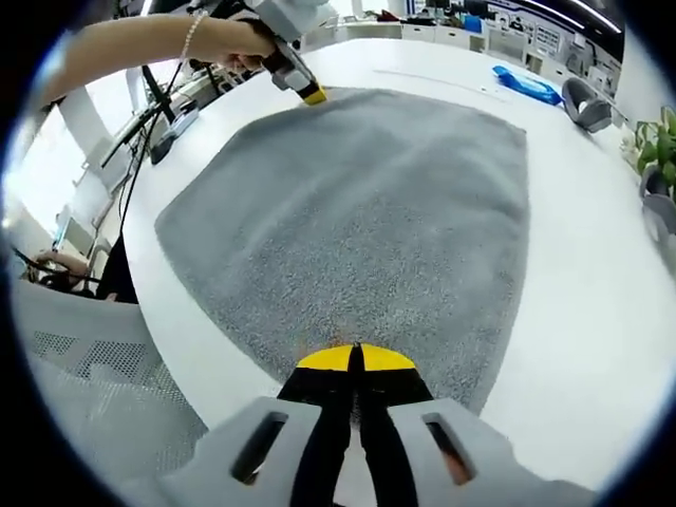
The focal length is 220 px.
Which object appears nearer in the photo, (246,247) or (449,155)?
(246,247)

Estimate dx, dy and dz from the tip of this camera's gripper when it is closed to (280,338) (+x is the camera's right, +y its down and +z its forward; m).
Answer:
(-0.056, 0.004, 0.002)

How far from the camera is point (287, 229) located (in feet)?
0.56

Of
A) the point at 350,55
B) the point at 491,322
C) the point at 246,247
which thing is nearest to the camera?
the point at 491,322

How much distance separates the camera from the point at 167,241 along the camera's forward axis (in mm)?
196

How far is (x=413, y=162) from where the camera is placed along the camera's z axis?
0.19 metres

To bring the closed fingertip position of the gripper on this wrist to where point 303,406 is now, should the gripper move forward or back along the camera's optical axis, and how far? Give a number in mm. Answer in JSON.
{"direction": "back", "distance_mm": 72}

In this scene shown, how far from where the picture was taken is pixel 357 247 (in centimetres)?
15.3

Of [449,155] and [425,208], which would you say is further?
[449,155]

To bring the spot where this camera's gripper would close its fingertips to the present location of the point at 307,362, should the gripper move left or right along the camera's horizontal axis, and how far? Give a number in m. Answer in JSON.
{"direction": "left", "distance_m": 0.030}

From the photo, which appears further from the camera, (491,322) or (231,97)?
(231,97)

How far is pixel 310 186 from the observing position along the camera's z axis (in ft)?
0.62

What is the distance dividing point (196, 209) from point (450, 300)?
0.849ft

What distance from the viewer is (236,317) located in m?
0.14

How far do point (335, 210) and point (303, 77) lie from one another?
168 millimetres

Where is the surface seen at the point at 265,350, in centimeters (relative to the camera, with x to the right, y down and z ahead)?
(-5.5, 6.8, 12.7)

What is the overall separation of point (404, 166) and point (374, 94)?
0.614ft

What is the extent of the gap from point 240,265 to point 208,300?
4.1 centimetres

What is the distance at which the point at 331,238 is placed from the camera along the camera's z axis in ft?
0.52

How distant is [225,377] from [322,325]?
84mm

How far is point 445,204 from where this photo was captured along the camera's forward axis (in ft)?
0.53

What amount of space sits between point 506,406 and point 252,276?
7.74 inches

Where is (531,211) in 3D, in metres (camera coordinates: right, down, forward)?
(0.161, -0.031, 0.149)

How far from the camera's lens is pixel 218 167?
240 millimetres

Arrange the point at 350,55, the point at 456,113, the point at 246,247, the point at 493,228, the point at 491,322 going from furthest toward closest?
1. the point at 350,55
2. the point at 456,113
3. the point at 246,247
4. the point at 493,228
5. the point at 491,322

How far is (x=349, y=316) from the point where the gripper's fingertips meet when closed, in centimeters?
1.8

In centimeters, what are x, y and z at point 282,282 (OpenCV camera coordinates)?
(-4.7, 2.5, 14.8)
